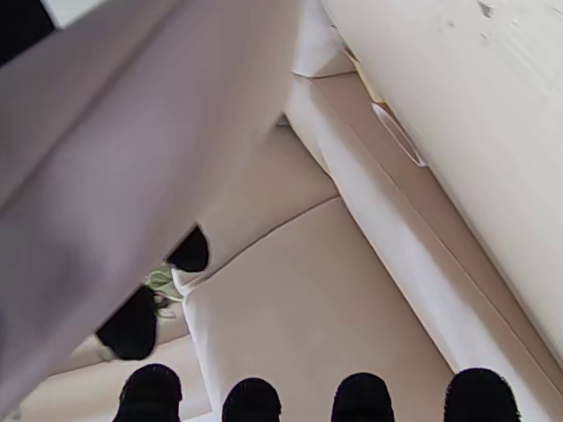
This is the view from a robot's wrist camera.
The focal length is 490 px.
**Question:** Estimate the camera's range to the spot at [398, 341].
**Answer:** 45.5 centimeters

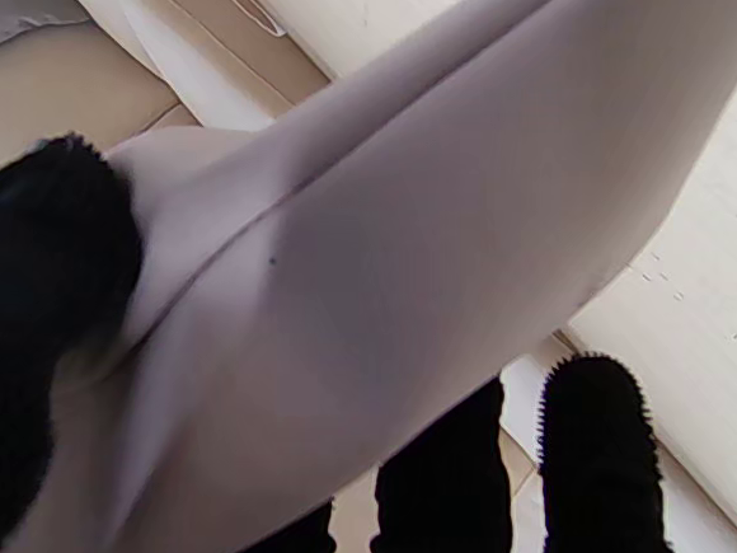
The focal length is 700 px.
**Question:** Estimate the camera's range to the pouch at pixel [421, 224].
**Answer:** 9.2 centimeters

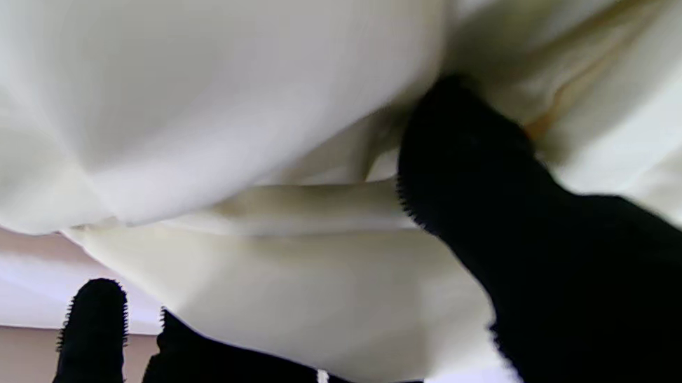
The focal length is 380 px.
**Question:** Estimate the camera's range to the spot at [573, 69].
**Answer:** 9.3 centimeters

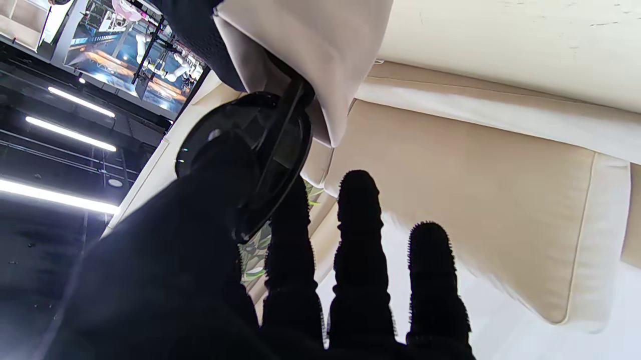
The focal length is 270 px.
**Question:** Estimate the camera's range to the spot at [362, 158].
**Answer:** 53.0 centimeters

